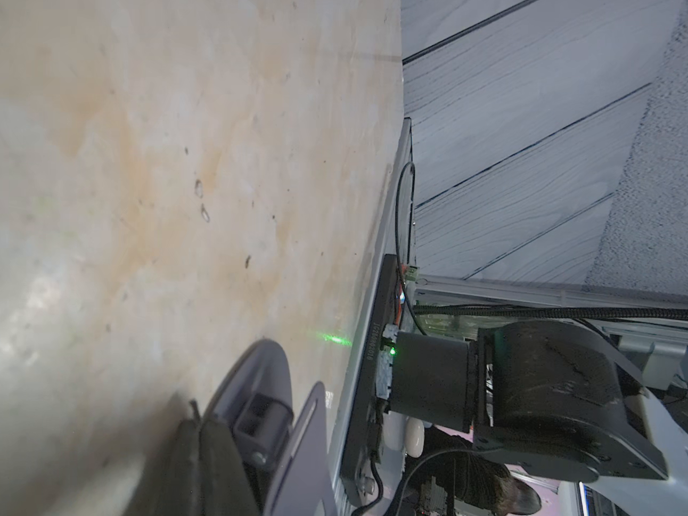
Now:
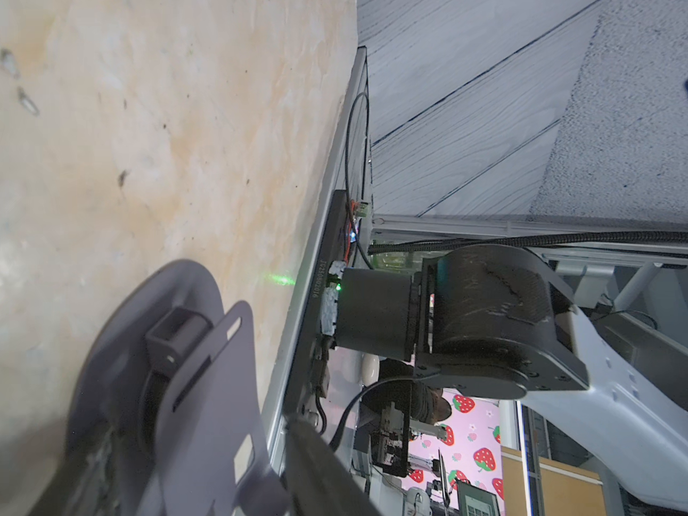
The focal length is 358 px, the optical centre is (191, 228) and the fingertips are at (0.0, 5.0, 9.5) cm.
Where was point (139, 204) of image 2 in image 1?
[255, 281]
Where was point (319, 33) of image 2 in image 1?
[375, 116]
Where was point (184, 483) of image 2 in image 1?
out of view
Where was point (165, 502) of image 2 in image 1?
out of view
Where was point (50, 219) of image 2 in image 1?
[208, 298]
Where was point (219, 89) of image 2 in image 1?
[307, 180]
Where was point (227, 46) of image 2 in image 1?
[314, 145]
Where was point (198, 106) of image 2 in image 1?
[293, 197]
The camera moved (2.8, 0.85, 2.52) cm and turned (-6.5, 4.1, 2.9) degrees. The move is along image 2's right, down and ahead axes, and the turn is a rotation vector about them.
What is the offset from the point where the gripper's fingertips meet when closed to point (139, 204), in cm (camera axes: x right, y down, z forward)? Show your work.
Same point in image 1: (255, 281)
Lens distortion: small
Without the rotation = (255, 281) rotated by (6.5, -4.1, -2.9) degrees = (230, 237)
Shift in x = 230 - 139 = 91 px
Pixels from centre = 230 - 191 = 39 px
Depth = (focal length · move right - pixels from centre · move ahead) / shift = (358 · 2.8 - 39 · 2.52) / 91 = (1002.4 - 98.28) / 91 = 904.12 / 91 = 9.9 cm
Right of the camera = (x - centre x) · depth / focal length = (139 - 191) · 9.9 / 358 = -1.4 cm
Down from the camera = (y - centre y) · depth / focal length = (204 - 228) · 9.9 / 358 = -0.7 cm
Offset = (right, down, depth) - fingertips = (-1.4, -0.7, 9.9) - (0.0, 5.0, 9.5) = (-1.4, -5.7, 0.4) cm
If I closed now, would that point be between the fingertips? no
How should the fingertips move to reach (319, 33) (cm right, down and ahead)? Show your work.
Same point in image 1: (375, 116)
Lens distortion: small, but non-square pixels can throw off triangulation
Depth by eye ≈ 25.9 cm
Right of the camera ≈ 9.2 cm
Down from the camera ≈ -13.2 cm
Offset = (right, down, depth) - fingertips = (9.2, -13.2, 25.9) - (0.0, 5.0, 9.5) = (9.2, -18.2, 16.4) cm
If I closed now, would that point be between the fingertips? no
